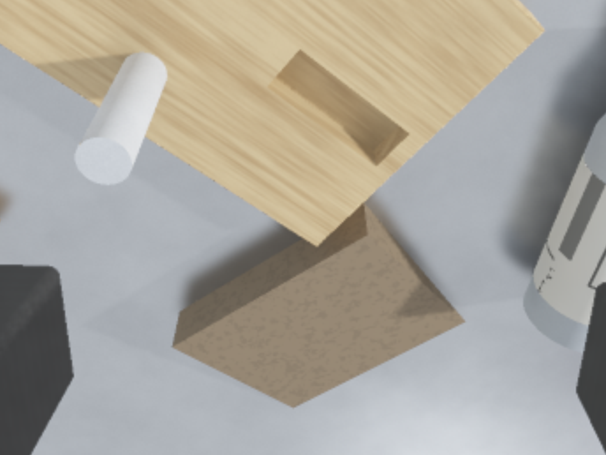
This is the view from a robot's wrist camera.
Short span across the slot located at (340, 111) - 1.9 cm
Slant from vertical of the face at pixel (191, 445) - 90 degrees
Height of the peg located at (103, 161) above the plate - 5.8 cm
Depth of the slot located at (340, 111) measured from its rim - 1.2 cm
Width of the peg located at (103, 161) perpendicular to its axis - 1.5 cm
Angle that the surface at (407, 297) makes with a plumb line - 76 degrees
